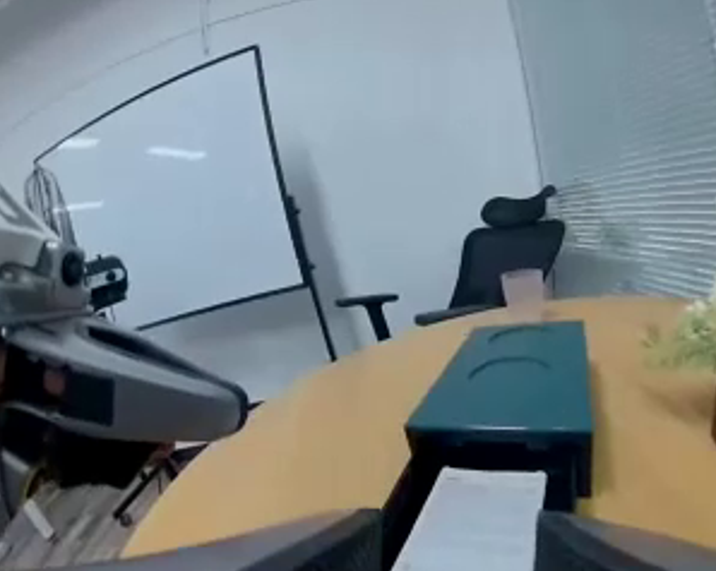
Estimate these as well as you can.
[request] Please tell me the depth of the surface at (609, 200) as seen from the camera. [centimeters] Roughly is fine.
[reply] around 91 centimeters
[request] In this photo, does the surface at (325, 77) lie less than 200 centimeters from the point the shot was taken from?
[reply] yes
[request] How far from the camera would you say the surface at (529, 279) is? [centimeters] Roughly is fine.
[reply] around 60 centimeters
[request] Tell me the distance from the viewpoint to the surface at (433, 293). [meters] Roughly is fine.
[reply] around 1.66 meters
